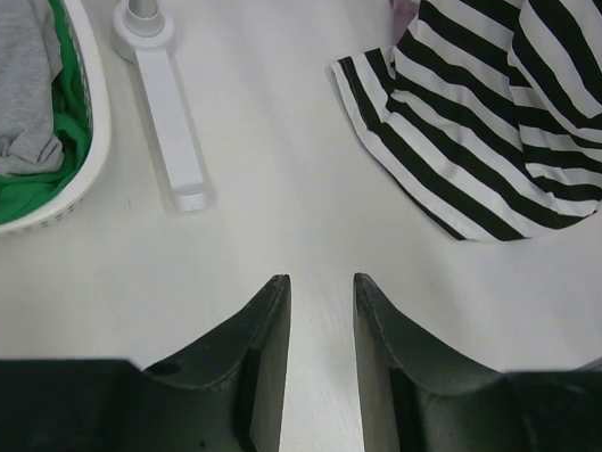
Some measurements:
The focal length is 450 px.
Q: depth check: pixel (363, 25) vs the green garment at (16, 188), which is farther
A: Pixel (363, 25).
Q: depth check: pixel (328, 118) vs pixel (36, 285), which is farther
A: Pixel (328, 118).
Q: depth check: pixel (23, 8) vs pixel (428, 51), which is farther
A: Pixel (428, 51).
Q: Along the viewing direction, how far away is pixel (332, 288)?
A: Around 41.9 centimetres.
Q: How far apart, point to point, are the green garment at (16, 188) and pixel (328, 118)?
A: Around 29.3 centimetres.
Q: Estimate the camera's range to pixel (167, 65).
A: Around 41.9 centimetres.
